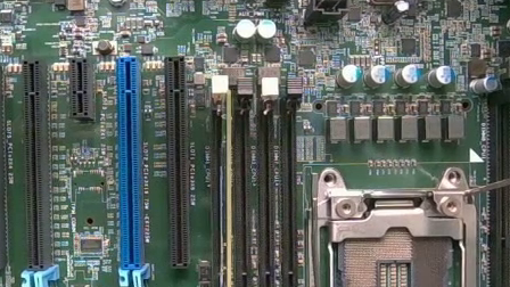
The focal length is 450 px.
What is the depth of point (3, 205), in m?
0.198
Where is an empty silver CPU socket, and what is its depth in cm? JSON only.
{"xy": [395, 272], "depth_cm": 19.9}
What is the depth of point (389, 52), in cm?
20.1
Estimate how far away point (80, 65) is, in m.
0.192
